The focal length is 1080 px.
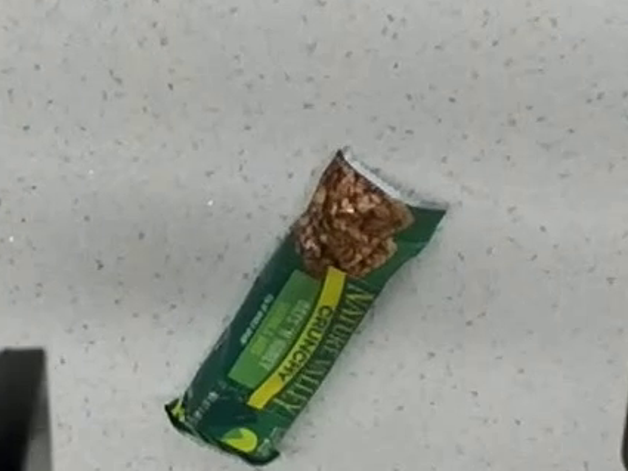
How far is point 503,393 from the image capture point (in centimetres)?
47.0

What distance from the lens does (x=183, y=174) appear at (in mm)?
409

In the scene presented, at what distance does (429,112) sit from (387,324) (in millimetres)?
89

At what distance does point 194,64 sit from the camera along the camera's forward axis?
0.392 m

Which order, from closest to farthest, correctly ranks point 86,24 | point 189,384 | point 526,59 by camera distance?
1. point 86,24
2. point 526,59
3. point 189,384

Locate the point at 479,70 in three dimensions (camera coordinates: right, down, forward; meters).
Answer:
(0.059, -0.060, 0.410)

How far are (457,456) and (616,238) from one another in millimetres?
115

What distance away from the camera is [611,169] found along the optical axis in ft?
1.427

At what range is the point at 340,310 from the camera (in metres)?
0.416

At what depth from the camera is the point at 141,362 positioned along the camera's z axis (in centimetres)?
43.9

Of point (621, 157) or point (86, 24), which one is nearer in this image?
point (86, 24)

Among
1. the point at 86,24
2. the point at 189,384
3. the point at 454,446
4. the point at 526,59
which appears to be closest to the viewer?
the point at 86,24

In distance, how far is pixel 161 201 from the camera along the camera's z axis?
0.412 m

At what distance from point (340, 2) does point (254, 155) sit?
6.4 centimetres

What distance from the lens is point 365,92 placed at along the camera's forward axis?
407mm

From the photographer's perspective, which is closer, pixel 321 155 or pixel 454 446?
pixel 321 155

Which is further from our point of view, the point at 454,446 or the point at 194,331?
the point at 454,446

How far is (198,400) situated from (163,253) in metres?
0.061

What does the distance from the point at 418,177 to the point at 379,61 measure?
0.050 m

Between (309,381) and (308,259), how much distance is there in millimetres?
53

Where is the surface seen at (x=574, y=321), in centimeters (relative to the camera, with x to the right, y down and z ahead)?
(10.3, 3.5, 46.1)

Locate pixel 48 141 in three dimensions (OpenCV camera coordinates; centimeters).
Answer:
(-9.9, -3.6, 39.4)

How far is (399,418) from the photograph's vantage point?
46.8 cm
